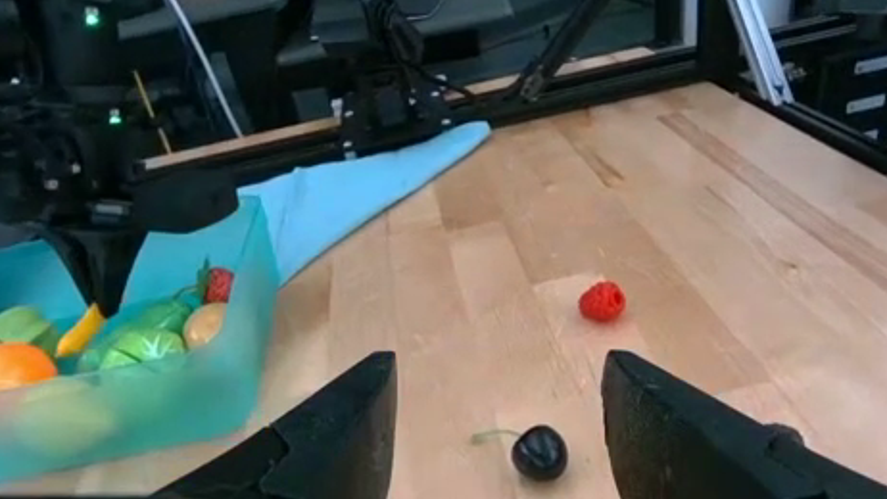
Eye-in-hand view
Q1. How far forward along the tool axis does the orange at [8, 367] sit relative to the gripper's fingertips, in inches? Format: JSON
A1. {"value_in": 8.9}

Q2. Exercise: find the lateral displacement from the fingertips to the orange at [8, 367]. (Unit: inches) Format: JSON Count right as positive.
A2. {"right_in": -10.7}

